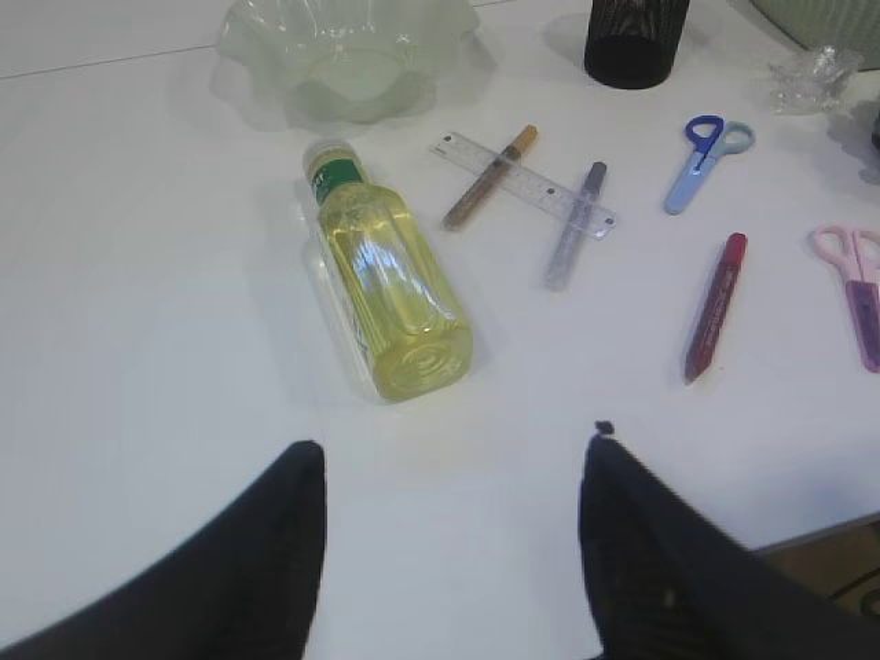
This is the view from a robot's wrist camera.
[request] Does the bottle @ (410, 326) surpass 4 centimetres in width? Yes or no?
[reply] Yes
